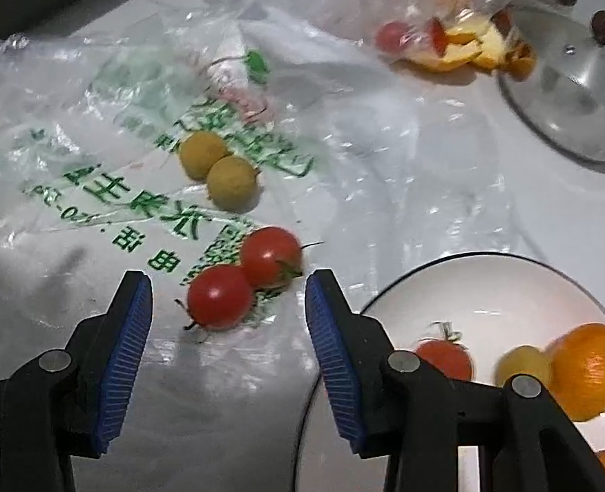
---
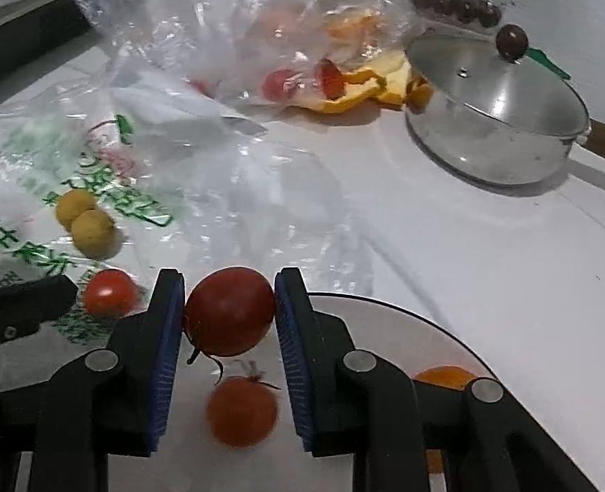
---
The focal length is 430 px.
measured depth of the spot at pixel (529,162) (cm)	27.4
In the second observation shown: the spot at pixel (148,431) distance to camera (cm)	7.1
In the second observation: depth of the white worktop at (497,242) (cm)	27.2
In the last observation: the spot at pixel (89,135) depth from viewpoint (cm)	25.8
